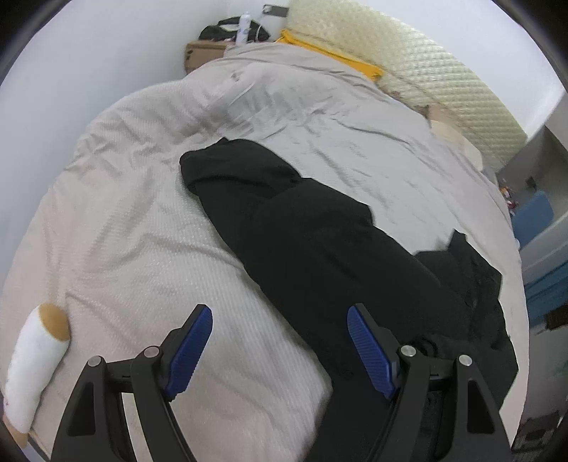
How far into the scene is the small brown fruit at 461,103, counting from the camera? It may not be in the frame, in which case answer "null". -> null
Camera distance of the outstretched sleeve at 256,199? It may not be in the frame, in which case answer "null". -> About 29.5 centimetres
